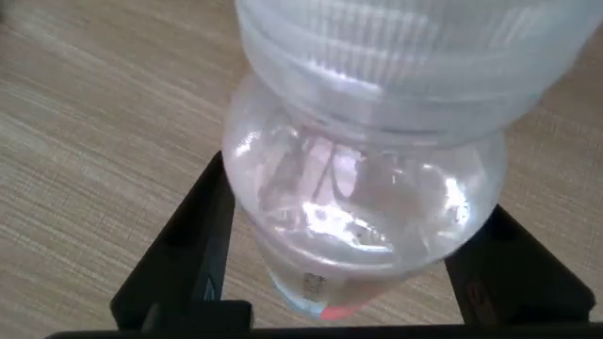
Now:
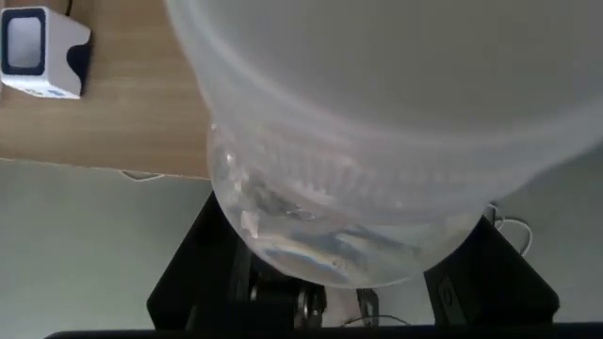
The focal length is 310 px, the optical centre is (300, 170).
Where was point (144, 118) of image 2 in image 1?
[40, 216]
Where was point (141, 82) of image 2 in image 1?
[67, 143]
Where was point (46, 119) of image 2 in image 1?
out of view
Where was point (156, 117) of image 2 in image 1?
[66, 225]
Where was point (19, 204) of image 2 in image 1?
out of view
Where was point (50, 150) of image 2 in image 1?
out of view
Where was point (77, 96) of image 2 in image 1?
out of view
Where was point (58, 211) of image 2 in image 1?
out of view
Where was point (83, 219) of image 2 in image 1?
out of view
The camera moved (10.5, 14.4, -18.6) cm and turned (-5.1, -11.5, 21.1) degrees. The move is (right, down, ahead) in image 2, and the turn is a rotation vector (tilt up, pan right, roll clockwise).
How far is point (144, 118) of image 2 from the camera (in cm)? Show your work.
Match in image 1: (40, 216)
Lens distortion: small
With the camera's turn undone = (40, 216) rotated by (5.1, 11.5, -21.1) degrees = (158, 252)
Shift in y = 252 - 118 = 134 px
Pixels from centre = 252 - 170 = 82 px
Depth = (focal length · move down - pixels from centre · move ahead) / shift = (310 · 14.4 - 82 · (-18.6)) / 134 = (4464 - (-1525.2)) / 134 = 5989.2 / 134 = 44.7 cm
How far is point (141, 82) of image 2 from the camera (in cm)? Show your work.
Match in image 1: (67, 143)
Lens distortion: small
With the camera's turn undone = (67, 143) rotated by (5.1, 11.5, -21.1) degrees = (152, 186)
Shift in y = 186 - 82 = 104 px
Pixels from centre = 186 - 170 = 16 px
Depth = (focal length · move down - pixels from centre · move ahead) / shift = (310 · 14.4 - 16 · (-18.6)) / 104 = (4464 - (-297.6)) / 104 = 4761.6 / 104 = 45.8 cm
